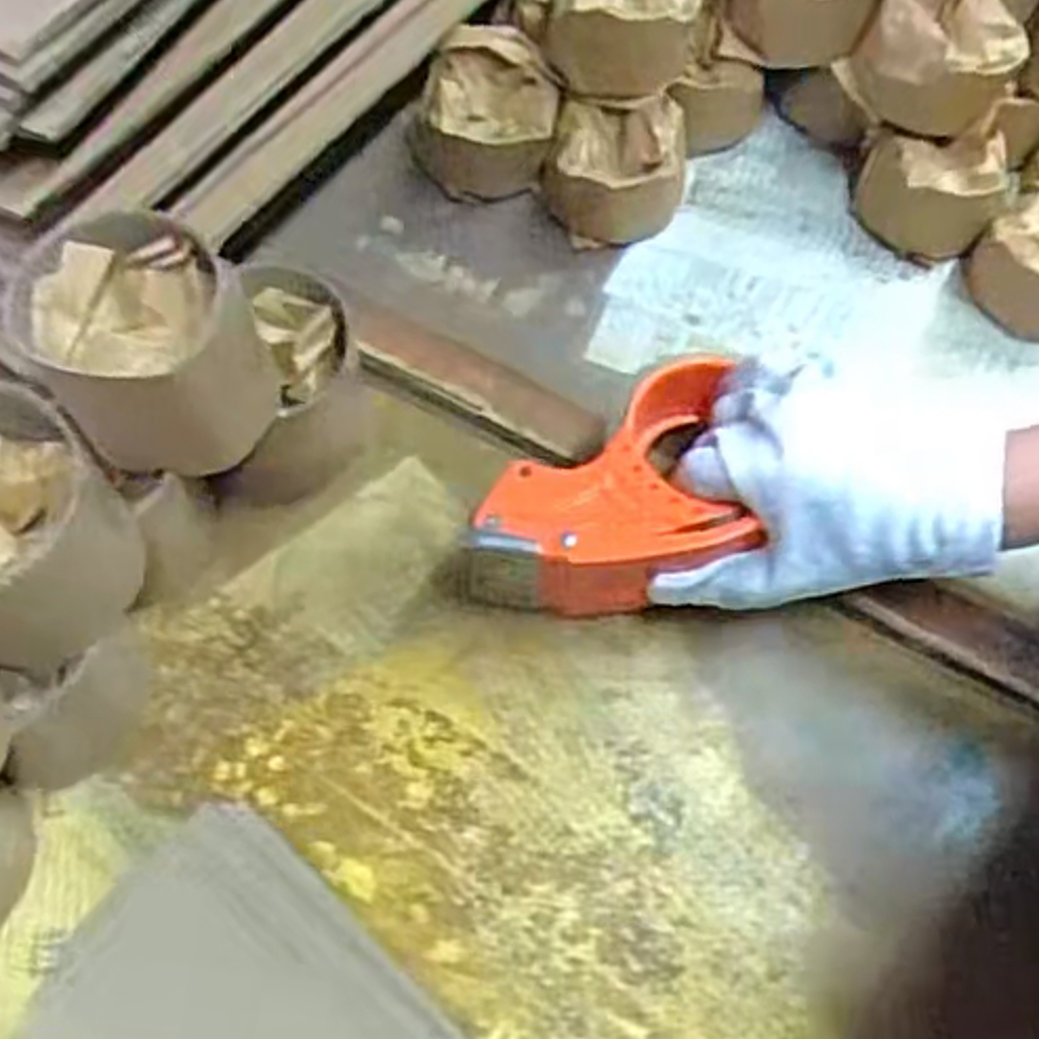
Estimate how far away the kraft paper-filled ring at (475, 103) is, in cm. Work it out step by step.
Endpoints: (484, 25), (484, 202)
Physical span ≈ 9.5 cm
Span in pixels = 202 − 25 = 177 px
Focal length ≈ 1180 px
Distance = focal length × physical span / span in pixels = 1180 × 9.5 / 177 = 63.3 cm
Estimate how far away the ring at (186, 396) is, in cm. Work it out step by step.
Endpoints: (14, 344), (265, 345)
Physical span ≈ 9.9 cm
Span in pixels = √((265 − 14)² + (345 − 344)²) = 251 px
Distance = focal length × physical span / span in pixels = 1180 × 9.9 / 251 = 46.5 cm
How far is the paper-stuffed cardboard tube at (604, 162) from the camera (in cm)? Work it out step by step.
Endpoints: (613, 104), (613, 249)
Physical span ≈ 7.5 cm
Span in pixels = 249 − 104 = 145 px
Distance = focal length × physical span / span in pixels = 1180 × 7.5 / 145 = 61.0 cm
